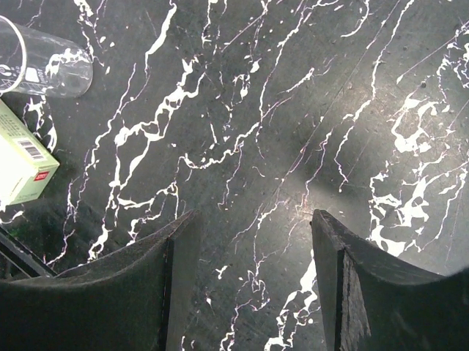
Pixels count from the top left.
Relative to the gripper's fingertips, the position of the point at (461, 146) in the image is higher.
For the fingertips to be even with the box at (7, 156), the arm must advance 13.3 centimetres.
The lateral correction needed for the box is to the left.
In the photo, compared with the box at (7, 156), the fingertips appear lower.
